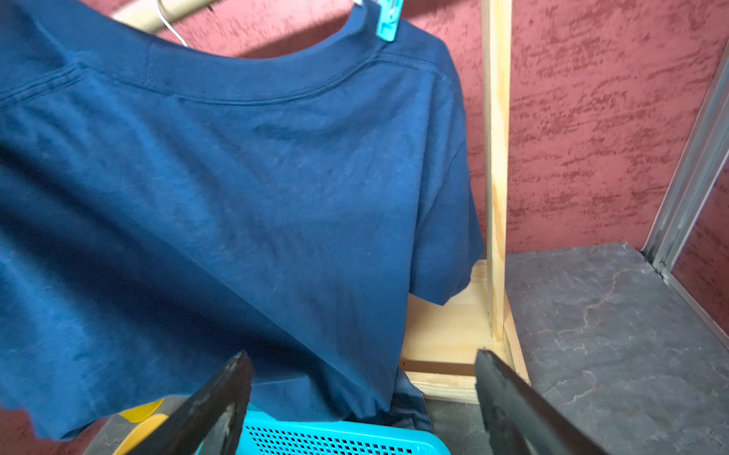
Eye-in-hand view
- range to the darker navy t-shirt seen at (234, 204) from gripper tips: 16.0 centimetres
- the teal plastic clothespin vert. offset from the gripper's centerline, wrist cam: up by 12.8 centimetres
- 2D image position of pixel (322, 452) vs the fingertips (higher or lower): lower
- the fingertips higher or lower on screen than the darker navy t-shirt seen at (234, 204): lower
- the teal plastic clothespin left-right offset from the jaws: right by 2.2 centimetres
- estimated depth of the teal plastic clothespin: 20.0 centimetres
